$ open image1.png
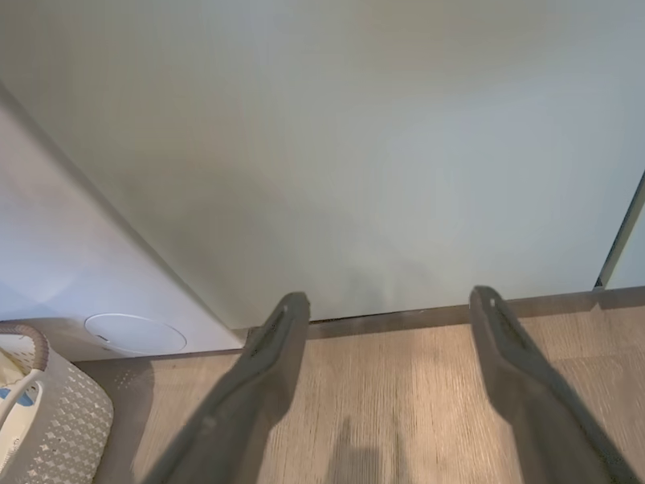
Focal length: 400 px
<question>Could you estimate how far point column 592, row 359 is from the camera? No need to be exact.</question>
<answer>0.41 metres.</answer>
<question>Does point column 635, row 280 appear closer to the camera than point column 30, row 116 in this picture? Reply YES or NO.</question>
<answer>NO.</answer>
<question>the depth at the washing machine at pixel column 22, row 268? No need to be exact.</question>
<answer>0.40 metres.</answer>
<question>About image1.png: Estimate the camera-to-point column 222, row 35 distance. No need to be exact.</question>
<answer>0.22 metres.</answer>
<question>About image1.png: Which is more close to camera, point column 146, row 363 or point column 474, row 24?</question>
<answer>Point column 474, row 24.</answer>
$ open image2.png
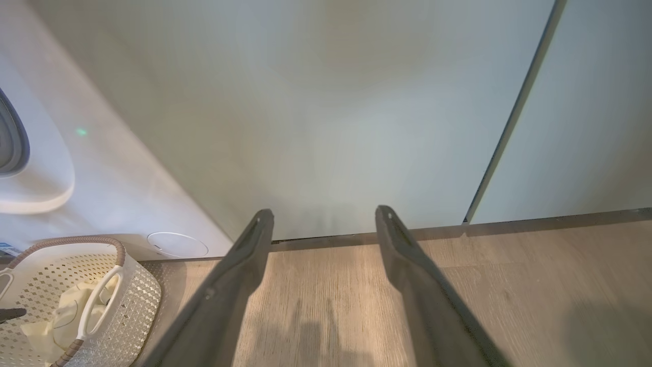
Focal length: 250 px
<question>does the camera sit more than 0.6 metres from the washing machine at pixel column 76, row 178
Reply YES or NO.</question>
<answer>NO.</answer>
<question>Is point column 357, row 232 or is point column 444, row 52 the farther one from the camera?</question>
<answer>Point column 357, row 232.</answer>
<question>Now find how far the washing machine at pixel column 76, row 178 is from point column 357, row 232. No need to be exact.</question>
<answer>0.43 metres.</answer>
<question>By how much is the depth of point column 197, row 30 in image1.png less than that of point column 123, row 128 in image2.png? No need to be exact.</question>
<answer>0.05 metres.</answer>
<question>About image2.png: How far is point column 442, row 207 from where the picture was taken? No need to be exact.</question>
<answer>0.39 metres.</answer>
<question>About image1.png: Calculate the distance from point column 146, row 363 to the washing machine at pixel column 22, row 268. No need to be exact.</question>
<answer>0.24 metres.</answer>
